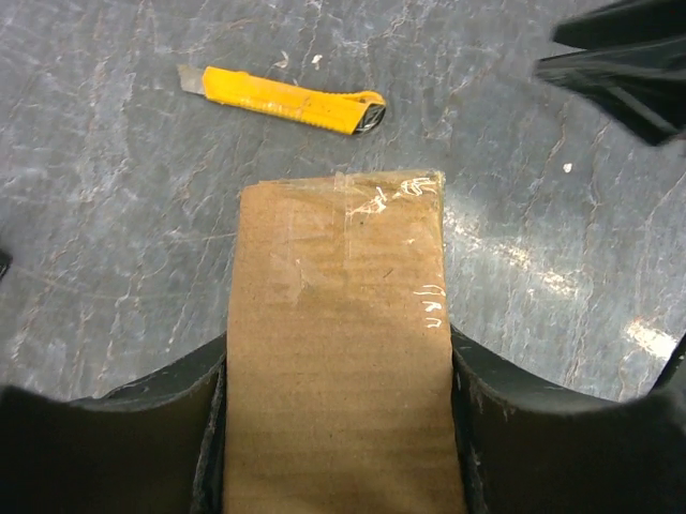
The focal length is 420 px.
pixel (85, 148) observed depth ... 11.6 inches.
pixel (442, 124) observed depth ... 12.2 inches.
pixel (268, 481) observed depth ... 3.4 inches.
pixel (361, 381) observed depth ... 3.7 inches.
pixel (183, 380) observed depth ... 3.2 inches.
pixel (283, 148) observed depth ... 11.9 inches.
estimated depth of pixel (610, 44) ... 9.1 inches.
